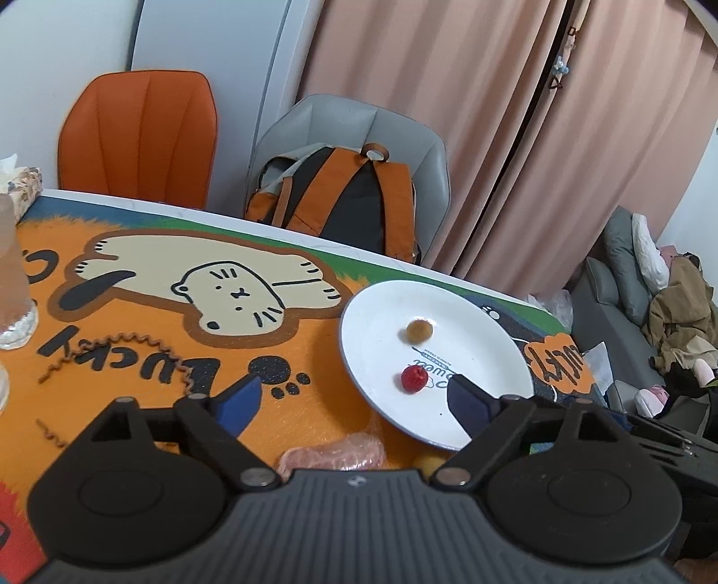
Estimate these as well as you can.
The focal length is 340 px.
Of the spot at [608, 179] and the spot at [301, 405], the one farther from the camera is the spot at [608, 179].
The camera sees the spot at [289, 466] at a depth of 0.203m.
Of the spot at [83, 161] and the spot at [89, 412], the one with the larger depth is the spot at [83, 161].
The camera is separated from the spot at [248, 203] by 0.676m.
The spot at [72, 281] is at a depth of 0.264m.
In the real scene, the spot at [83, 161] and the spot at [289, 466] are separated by 0.942m, point to point.
